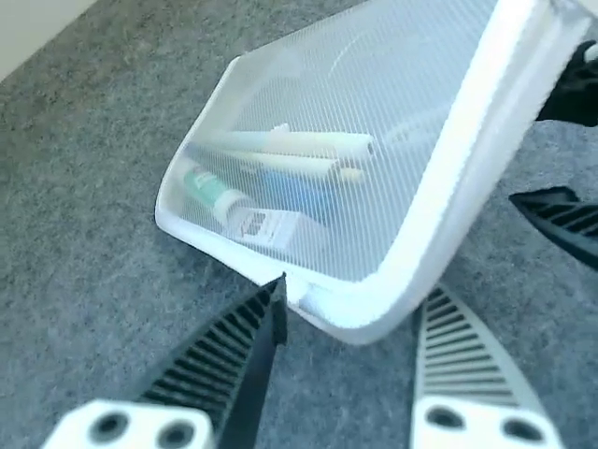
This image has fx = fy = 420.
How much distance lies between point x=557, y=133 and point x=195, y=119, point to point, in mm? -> It comes to 221 mm.
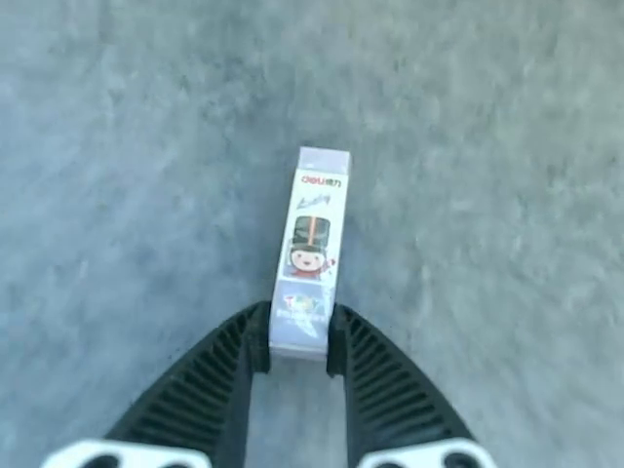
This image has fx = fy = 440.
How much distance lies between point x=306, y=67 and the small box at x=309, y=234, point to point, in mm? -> It comes to 65 mm.
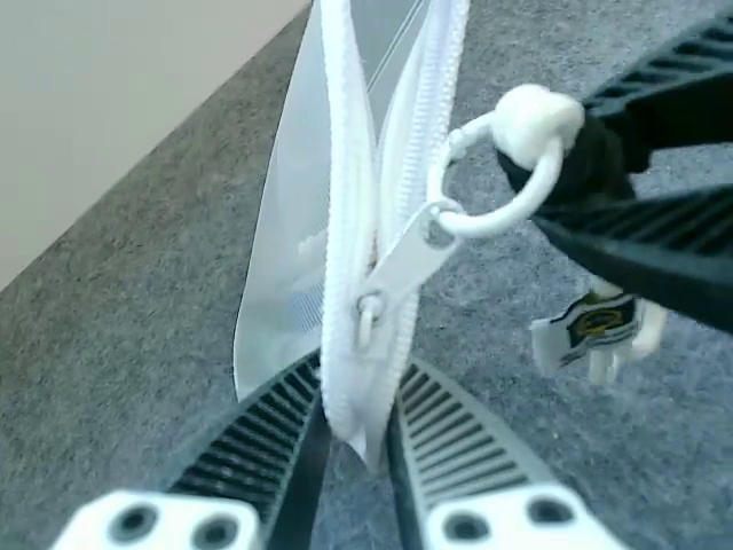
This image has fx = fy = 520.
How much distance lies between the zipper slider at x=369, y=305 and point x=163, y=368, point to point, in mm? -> It comes to 238 mm.
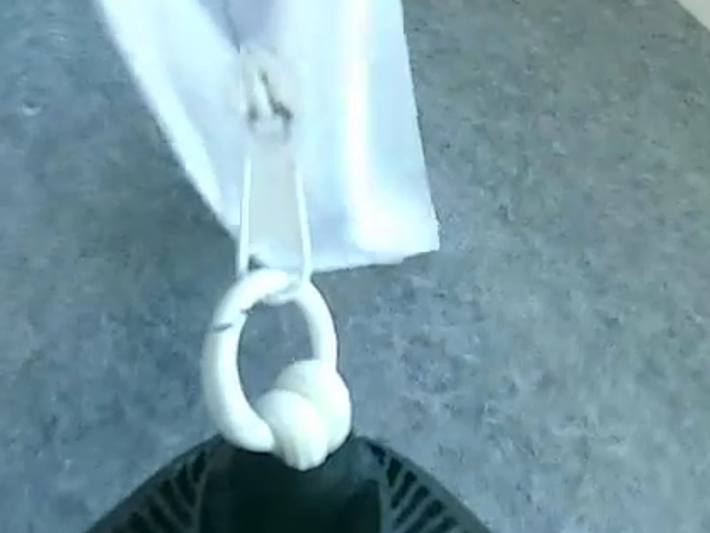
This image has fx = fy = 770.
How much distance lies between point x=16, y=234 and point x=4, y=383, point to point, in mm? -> It comes to 51 mm.
